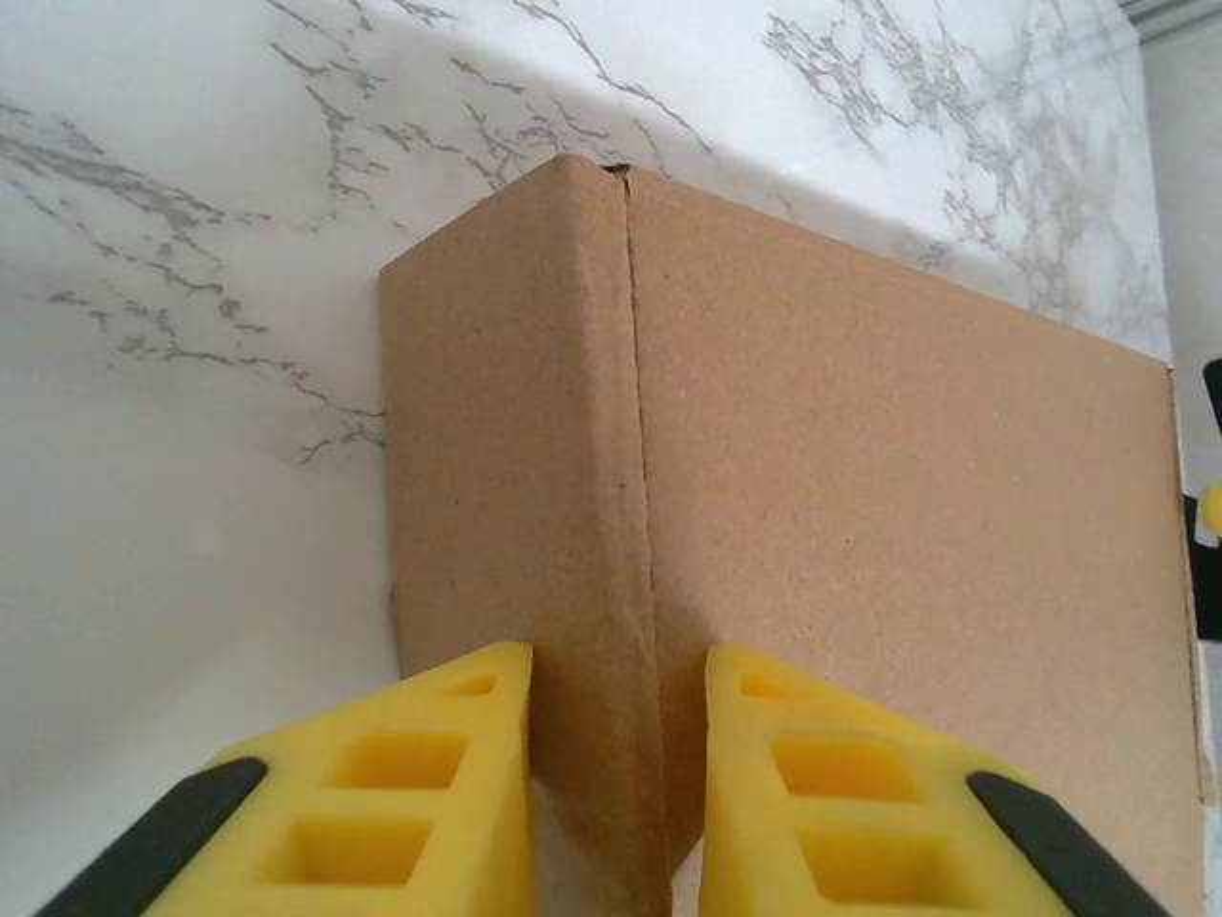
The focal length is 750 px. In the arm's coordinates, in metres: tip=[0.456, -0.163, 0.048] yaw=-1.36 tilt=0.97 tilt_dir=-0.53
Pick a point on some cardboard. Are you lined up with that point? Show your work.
Cardboard: pixel (690, 425)
Going straight down, the gripper lands at: (615, 688)
Offset right in the picture ~ 0.005 m
Offset up in the picture ~ 0.034 m
Picture right, in the arm's axes = (cos(yaw), sin(yaw)) = (cos(-1.36), sin(-1.36)) = (0.209, -0.978)
Picture up, in the arm's axes = (-sin(yaw), cos(yaw)) = (0.978, 0.209)
Move = offset right * picture right + offset up * picture up = 0.005 * (0.209, -0.978) + 0.034 * (0.978, 0.209) = (0.034, 0.002) m
Target = tip + move = (0.456, -0.163) + (0.034, 0.002) = (0.490, -0.161) m
Distance to move = sqrt(0.034**2 + 0.002**2) = 0.034 m
Lined up (within 0.02 m)? 0.034 >= 0.02, so no
